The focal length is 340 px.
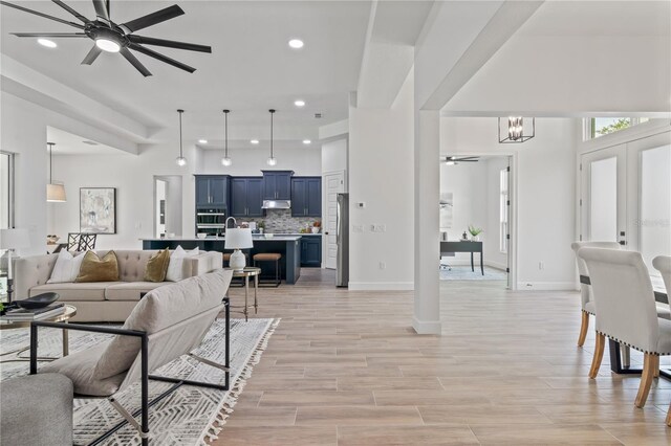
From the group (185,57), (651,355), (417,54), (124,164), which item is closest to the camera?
(651,355)

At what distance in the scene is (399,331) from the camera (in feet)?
12.2

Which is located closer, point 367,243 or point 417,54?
point 417,54

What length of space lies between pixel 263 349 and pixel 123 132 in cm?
674

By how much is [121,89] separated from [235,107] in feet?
6.33

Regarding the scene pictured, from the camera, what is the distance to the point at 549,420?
2057 millimetres

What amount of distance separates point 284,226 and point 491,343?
22.7 feet

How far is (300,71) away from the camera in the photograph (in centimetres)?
514

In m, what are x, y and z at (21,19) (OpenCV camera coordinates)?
(-3.41, -2.21, 3.73)

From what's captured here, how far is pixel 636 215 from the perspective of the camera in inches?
180

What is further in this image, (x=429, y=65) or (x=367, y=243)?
(x=367, y=243)

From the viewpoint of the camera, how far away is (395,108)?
592 centimetres

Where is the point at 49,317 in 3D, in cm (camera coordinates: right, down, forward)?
(-207, 69, 250)

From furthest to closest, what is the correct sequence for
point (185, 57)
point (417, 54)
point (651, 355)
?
point (185, 57) → point (417, 54) → point (651, 355)

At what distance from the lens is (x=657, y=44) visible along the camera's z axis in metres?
3.47

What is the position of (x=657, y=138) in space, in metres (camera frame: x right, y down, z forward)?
(4.05, -1.06, 4.31)

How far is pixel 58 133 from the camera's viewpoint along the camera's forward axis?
6648 mm

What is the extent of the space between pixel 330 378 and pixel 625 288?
2097 mm

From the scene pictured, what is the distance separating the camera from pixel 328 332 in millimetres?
3662

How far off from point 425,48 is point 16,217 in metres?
6.28

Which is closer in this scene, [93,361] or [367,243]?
[93,361]

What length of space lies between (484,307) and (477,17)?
3.78m

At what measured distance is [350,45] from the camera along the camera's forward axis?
4344 millimetres
